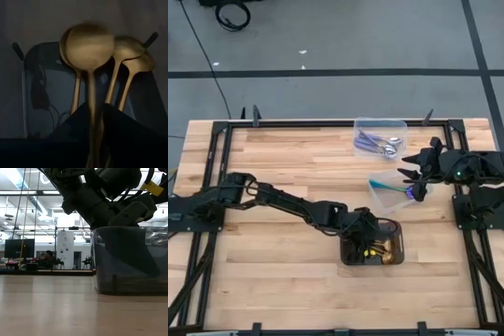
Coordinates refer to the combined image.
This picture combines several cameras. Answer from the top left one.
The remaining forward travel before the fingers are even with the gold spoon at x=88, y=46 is 3.2 centimeters.
